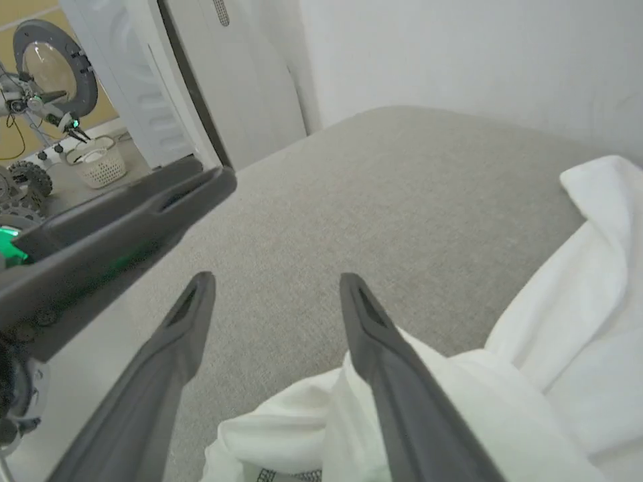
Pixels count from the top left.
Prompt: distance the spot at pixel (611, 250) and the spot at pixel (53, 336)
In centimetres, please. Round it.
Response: 30 centimetres

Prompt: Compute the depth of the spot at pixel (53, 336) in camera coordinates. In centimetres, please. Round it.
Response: About 10 centimetres from the camera.

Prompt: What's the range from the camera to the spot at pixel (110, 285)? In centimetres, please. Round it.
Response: Close to 10 centimetres.

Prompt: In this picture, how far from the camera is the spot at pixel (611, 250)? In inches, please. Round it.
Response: It's roughly 9 inches from the lens.

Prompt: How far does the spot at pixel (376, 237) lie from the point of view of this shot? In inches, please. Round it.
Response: It's roughly 11 inches from the lens.

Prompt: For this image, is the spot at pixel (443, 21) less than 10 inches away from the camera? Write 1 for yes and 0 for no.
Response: 0

